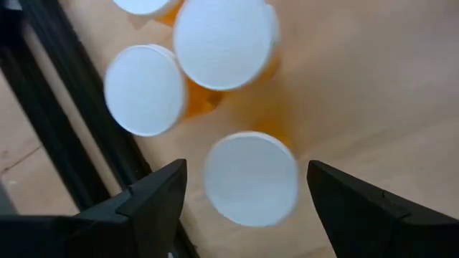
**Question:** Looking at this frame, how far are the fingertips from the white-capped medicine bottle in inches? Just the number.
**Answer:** 0.2

